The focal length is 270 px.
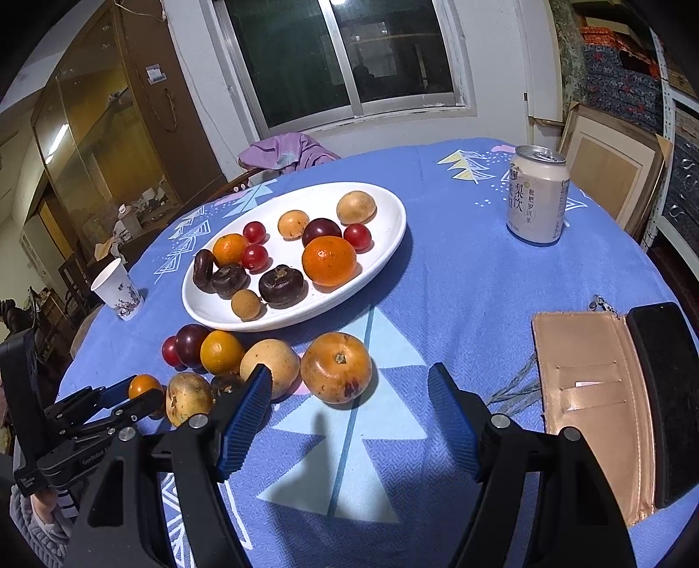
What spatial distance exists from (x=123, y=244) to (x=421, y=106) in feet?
5.523

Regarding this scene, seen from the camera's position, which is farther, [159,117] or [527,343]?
[159,117]

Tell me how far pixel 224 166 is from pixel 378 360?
153.5 cm

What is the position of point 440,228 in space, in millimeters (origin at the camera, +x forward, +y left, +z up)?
(275, -97, 76)

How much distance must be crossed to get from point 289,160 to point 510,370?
1071 mm

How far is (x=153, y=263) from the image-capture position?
1.459 ft

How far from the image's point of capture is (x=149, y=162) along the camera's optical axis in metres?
0.948

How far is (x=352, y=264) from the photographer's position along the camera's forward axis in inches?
8.64

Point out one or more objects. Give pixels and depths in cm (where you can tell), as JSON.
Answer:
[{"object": "black phone", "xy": [664, 393]}, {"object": "larger orange-brown fruit", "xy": [335, 367], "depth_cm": 15.1}, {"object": "drink can", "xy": [538, 197], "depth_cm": 18.7}, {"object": "white oval plate", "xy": [284, 317], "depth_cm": 18.3}, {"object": "tan open wallet", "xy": [590, 393]}]

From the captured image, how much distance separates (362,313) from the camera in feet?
0.717

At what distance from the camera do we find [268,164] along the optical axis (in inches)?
39.57

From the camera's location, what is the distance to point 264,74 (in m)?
1.021

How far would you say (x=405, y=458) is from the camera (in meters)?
0.131

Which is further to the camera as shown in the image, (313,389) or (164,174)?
(164,174)

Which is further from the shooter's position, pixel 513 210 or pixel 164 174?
pixel 164 174

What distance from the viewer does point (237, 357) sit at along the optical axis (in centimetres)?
19.0

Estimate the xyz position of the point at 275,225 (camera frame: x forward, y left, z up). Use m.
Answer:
(0.354, 0.105, 0.100)

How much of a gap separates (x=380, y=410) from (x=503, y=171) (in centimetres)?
38.8
